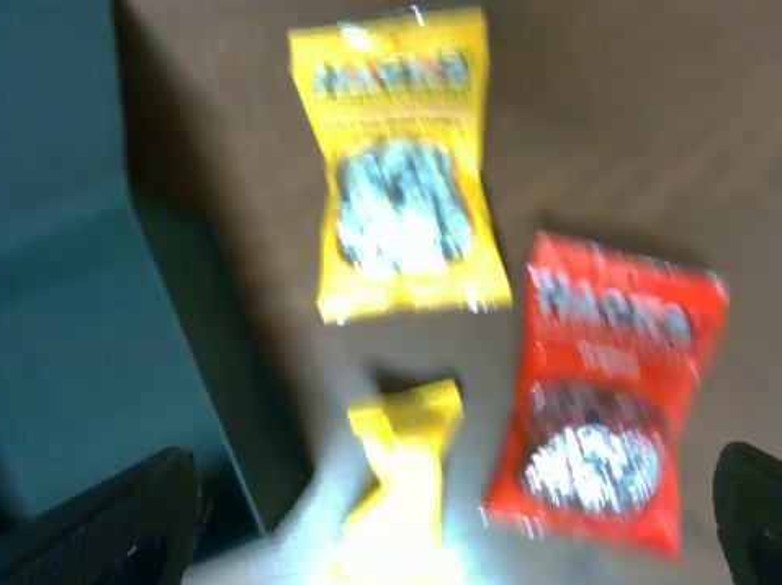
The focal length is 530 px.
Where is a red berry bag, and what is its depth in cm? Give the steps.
Location: (624, 321)
Edges: (579, 535), (633, 257)
Size in pixels = √((633 - 579)² + (535 - 257)²) = 283 px
Physical size ≈ 16.0 cm
Depth = focal length · physical size / size in pixels = 530 · 16.0 / 283 = 30.0 cm
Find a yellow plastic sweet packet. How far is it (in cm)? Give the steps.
Location: (391, 72)
Edges: (325, 171), (482, 157)
Size in pixels = √((482 - 325)² + (171 - 157)²) = 158 px
Physical size ≈ 9.0 cm
Depth = focal length · physical size / size in pixels = 530 · 9.0 / 158 = 30.2 cm
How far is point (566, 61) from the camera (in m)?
0.327
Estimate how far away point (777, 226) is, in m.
0.326
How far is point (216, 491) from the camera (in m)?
0.319
